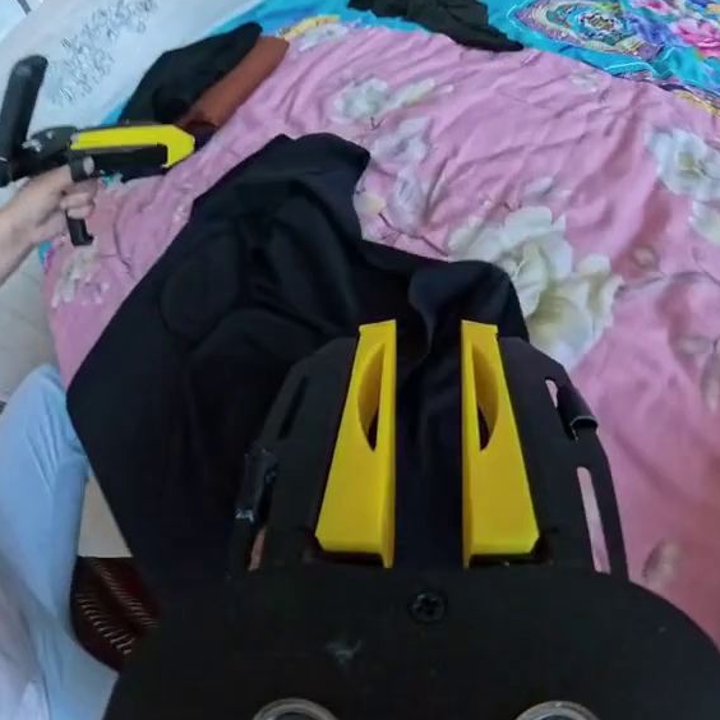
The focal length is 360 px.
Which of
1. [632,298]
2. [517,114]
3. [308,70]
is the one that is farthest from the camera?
[308,70]

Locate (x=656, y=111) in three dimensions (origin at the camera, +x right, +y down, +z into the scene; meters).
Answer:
(0.345, -0.298, 0.263)

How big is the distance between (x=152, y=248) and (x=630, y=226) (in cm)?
57.9

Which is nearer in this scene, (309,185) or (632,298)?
(632,298)

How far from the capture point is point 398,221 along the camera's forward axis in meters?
0.34

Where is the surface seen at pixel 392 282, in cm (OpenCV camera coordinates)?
(2.7, -6.7, 30.6)

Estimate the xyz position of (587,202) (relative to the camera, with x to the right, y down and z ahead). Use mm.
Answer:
(208, -146, 266)

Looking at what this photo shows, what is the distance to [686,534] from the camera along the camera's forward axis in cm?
16.5

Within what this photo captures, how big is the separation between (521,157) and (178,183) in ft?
1.69

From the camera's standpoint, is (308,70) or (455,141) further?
(308,70)

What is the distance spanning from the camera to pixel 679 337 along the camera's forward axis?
0.667 ft

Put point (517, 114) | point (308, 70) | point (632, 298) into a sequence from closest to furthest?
1. point (632, 298)
2. point (517, 114)
3. point (308, 70)

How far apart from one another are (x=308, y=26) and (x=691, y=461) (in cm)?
106.4

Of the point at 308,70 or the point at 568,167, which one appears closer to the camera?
the point at 568,167

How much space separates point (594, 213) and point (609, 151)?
9.3 centimetres

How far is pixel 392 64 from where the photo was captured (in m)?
0.44

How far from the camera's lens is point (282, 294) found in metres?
0.32

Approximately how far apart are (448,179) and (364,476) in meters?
0.35

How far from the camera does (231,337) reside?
0.32 metres

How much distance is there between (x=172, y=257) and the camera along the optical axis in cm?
40.4

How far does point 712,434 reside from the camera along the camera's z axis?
0.17 m

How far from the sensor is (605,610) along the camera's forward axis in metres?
0.04

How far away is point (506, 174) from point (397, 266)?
15.1 centimetres
